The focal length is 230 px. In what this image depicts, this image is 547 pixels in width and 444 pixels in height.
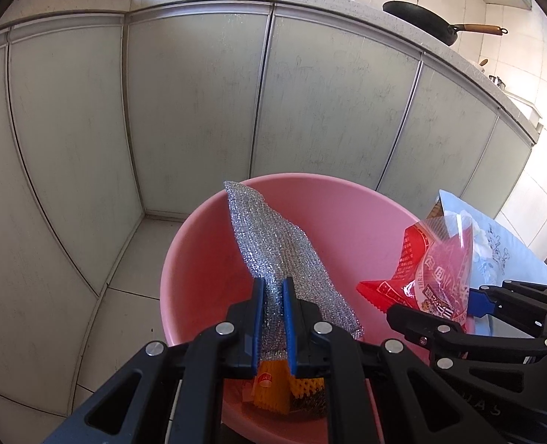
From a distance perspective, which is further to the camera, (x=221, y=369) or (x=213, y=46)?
(x=213, y=46)

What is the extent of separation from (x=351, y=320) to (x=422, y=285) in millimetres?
55

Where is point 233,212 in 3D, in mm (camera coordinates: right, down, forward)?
(-27, -6, 153)

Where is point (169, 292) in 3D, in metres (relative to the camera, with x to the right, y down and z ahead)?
(-0.053, 0.036, 0.105)

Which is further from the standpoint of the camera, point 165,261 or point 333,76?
point 333,76

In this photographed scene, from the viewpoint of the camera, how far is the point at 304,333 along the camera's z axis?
0.255ft

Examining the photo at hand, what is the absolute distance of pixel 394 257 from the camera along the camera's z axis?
0.20 metres

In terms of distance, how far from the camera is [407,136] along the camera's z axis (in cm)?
54.6

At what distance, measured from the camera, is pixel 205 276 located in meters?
0.16

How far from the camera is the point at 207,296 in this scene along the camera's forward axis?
0.16 metres

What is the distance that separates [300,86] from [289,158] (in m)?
0.20

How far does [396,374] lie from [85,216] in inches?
23.95

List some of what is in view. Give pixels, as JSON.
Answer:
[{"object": "silver mesh scouring cloth", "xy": [275, 250]}]

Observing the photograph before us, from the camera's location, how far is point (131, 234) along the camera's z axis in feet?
2.22

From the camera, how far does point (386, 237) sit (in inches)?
8.23

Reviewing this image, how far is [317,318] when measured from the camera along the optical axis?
0.293ft

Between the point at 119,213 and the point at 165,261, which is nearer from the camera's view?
the point at 165,261

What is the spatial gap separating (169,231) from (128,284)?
9.54 inches
